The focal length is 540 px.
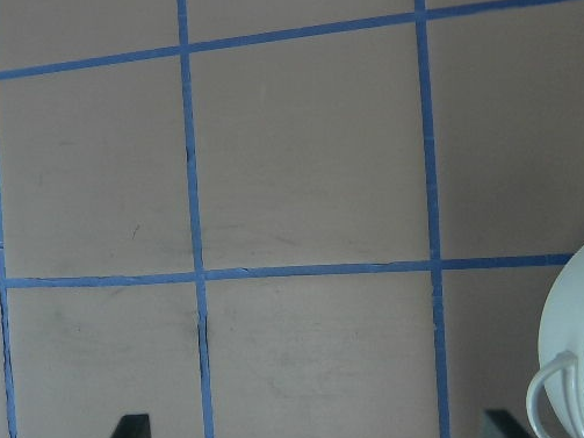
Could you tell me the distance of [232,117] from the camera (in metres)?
0.56

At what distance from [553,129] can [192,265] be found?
1.224 ft

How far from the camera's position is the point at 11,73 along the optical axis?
23.66 inches

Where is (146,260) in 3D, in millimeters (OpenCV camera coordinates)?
(-157, 45, 573)

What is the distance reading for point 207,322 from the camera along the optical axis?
0.56 meters

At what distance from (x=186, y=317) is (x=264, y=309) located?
8.6cm

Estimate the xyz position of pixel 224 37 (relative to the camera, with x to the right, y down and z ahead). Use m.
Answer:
(-0.070, -0.187, 0.555)

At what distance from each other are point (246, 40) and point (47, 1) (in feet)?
0.78

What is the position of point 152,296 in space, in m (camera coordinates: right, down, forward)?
(-0.150, 0.084, 0.572)

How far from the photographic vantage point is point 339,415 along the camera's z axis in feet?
1.76

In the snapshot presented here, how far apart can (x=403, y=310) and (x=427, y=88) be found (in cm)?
21.4

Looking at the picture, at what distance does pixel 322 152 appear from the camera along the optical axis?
21.20 inches

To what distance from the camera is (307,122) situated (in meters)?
0.54

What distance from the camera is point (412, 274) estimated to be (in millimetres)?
523

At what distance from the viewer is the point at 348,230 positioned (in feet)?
1.75

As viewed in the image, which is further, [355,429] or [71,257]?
[71,257]

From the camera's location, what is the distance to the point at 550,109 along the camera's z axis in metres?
0.50

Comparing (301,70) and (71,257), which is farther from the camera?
(71,257)

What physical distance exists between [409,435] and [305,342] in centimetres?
13.3

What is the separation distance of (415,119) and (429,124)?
1.4cm
